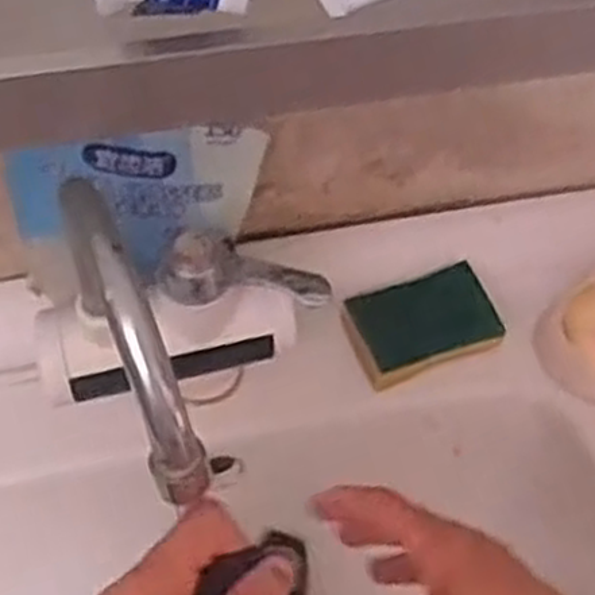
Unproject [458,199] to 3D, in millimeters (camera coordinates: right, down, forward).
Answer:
(113, -69, 705)

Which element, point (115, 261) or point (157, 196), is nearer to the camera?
point (115, 261)

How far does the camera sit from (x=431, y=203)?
0.70m

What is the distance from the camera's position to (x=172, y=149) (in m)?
0.57

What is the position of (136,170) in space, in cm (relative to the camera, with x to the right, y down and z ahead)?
(-9.1, -7.2, 56.8)

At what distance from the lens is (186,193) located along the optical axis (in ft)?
1.93

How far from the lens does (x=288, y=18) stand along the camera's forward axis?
0.39m

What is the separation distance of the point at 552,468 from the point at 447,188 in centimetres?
20.0

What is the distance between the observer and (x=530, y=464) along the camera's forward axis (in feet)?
2.28

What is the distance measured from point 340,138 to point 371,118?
2.5cm

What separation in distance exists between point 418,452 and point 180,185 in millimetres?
276

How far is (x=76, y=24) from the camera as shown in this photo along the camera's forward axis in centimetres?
39.0

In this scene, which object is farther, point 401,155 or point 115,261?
point 401,155

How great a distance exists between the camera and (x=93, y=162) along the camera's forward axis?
0.56m

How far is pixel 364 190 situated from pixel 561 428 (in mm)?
203

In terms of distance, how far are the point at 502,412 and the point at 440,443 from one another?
0.05 meters

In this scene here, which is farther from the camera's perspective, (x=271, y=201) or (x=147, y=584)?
(x=271, y=201)

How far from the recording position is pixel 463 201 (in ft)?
2.34

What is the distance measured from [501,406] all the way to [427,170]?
17.0 centimetres

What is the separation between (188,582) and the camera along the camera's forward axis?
417mm

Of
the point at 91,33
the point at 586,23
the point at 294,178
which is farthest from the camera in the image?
the point at 294,178

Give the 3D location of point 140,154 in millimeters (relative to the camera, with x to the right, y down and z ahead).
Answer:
(-88, -80, 564)

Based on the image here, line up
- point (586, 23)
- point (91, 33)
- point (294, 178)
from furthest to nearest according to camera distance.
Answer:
point (294, 178)
point (586, 23)
point (91, 33)
